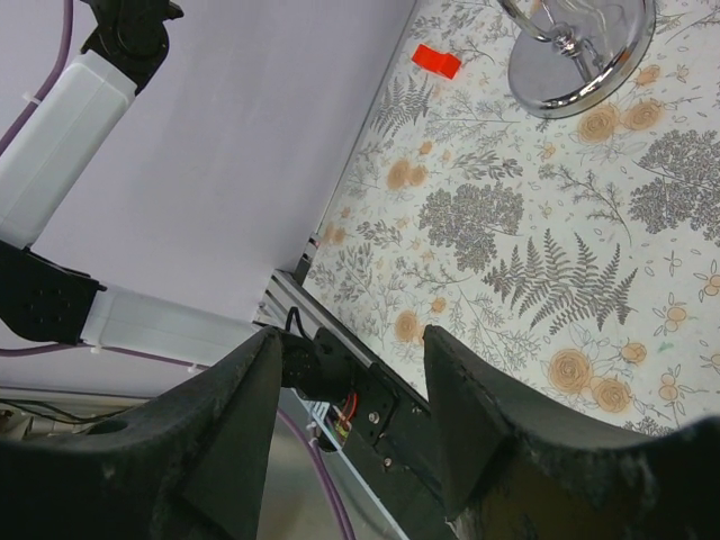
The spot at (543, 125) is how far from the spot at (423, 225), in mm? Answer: 183
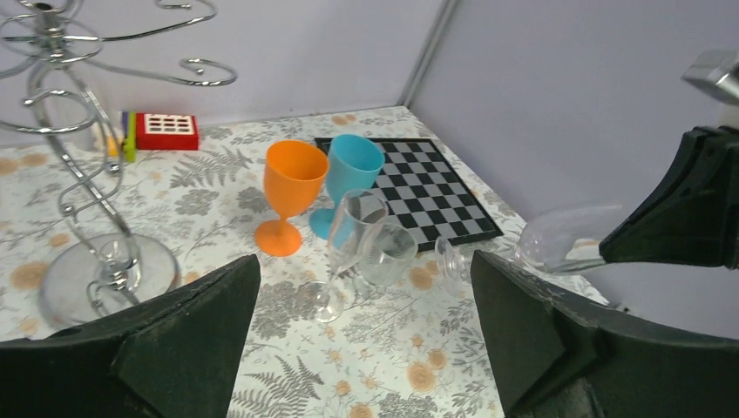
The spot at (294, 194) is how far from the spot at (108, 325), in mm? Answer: 417
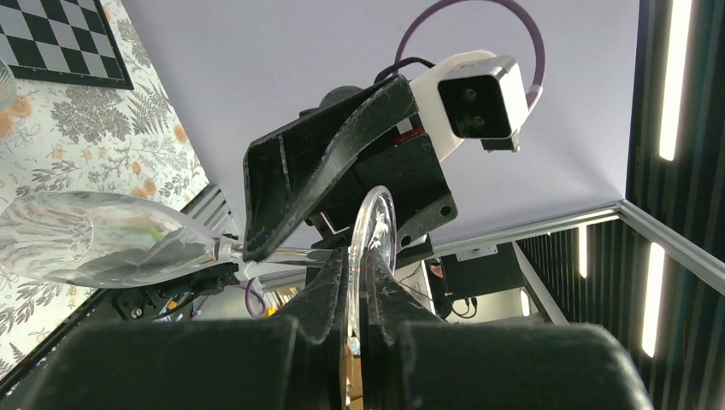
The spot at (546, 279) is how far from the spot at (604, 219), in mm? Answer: 4777
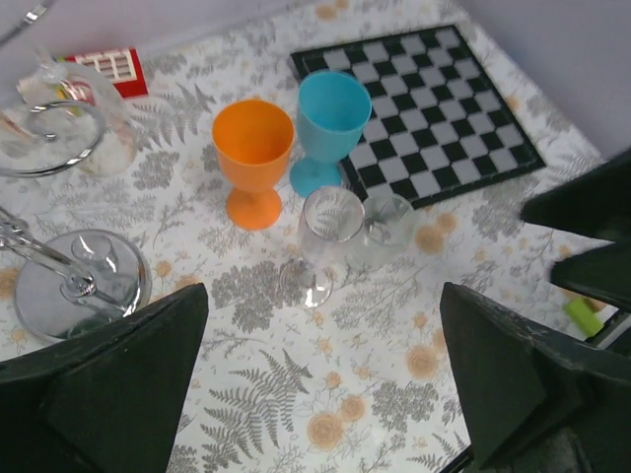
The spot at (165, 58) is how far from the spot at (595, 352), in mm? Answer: 717
